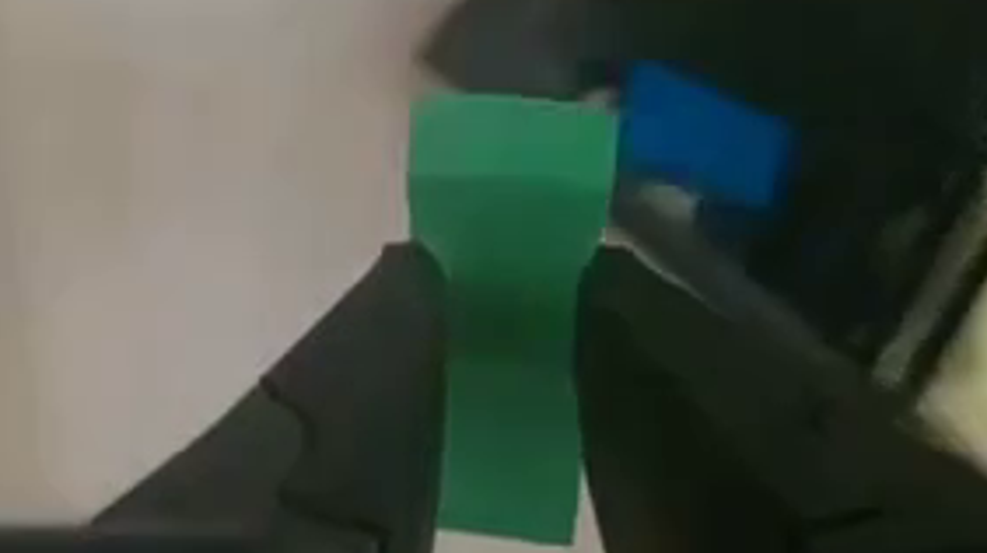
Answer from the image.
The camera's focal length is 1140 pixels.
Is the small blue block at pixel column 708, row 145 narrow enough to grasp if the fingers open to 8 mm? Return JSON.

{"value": false}

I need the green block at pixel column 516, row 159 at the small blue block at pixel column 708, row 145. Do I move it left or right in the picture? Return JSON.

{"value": "right"}

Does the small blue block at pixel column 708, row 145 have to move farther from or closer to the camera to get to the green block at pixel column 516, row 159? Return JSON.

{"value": "closer"}

